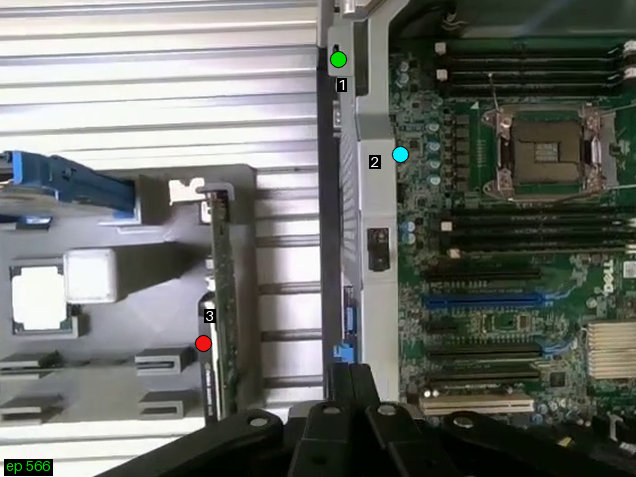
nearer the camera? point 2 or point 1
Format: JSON {"answer": "point 1"}
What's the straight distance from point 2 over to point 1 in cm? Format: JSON {"answer_cm": 14.4}
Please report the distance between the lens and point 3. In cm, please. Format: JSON {"answer_cm": 29.3}
